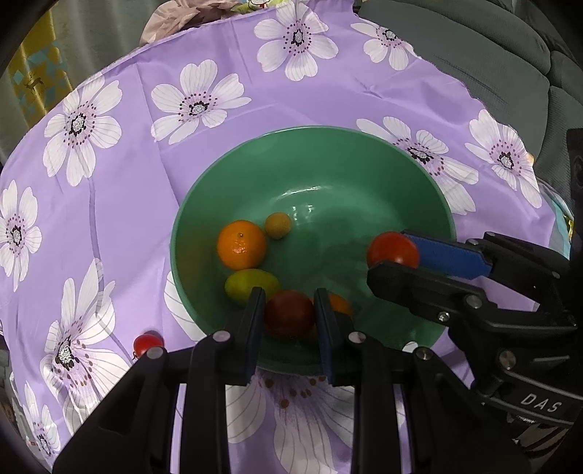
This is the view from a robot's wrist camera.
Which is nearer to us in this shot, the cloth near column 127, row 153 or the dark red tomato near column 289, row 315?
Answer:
Between the cloth near column 127, row 153 and the dark red tomato near column 289, row 315, the one that comes first in depth is the dark red tomato.
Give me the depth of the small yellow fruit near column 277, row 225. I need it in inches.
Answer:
The camera sees the small yellow fruit near column 277, row 225 at a depth of 8.2 in.
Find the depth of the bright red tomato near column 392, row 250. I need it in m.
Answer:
The range from the camera to the bright red tomato near column 392, row 250 is 0.095 m.
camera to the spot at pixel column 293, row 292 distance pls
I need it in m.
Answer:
In this image, the depth of the spot at pixel column 293, row 292 is roughly 0.115 m.
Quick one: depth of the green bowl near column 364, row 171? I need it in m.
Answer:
The range from the camera to the green bowl near column 364, row 171 is 0.208 m.
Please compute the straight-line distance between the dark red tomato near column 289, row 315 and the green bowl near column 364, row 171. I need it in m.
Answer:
The straight-line distance between the dark red tomato near column 289, row 315 and the green bowl near column 364, row 171 is 0.164 m.
